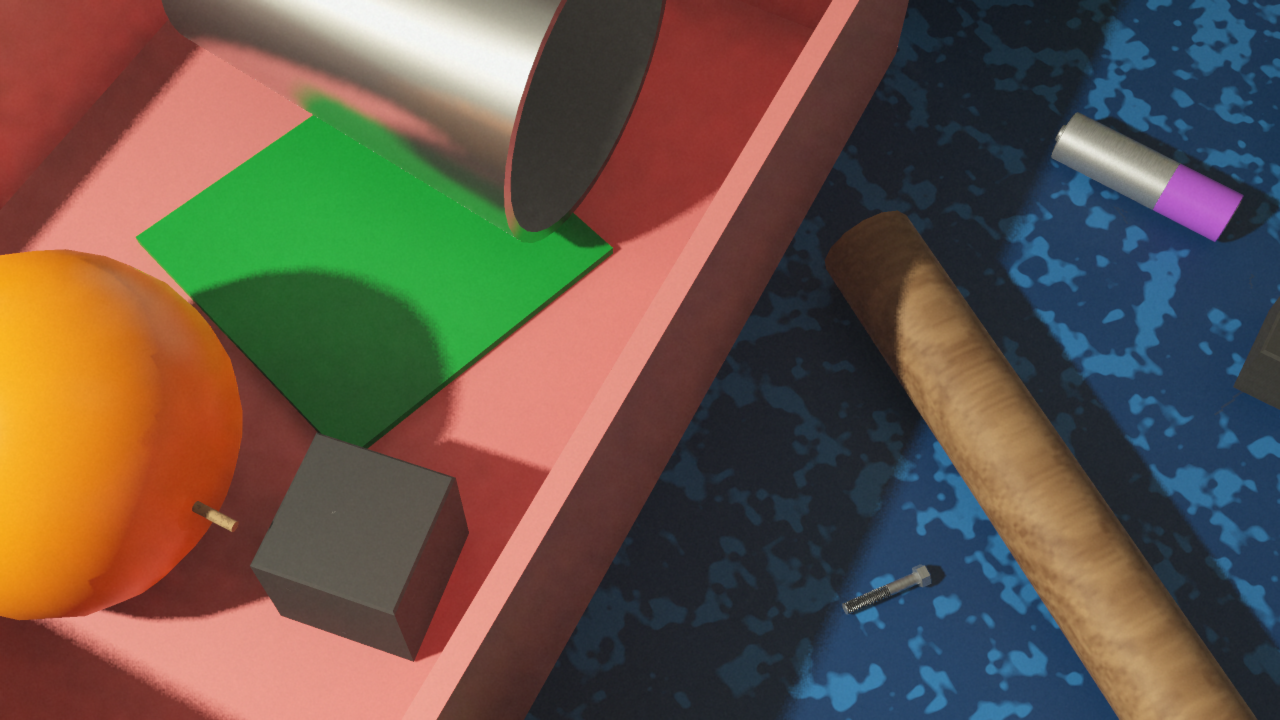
Q: How far from the camera would you say the tile located at column 357, row 277 is, in centimeters?
A: I'd say 38.8 cm.
Q: What's the z-distance of the bolt located at column 890, row 589 from the camera, in centimeters?
A: Around 35.0 cm.
Q: What is the depth value of the surface at column 46, row 243, in centimeters?
A: Approximately 39.6 cm.
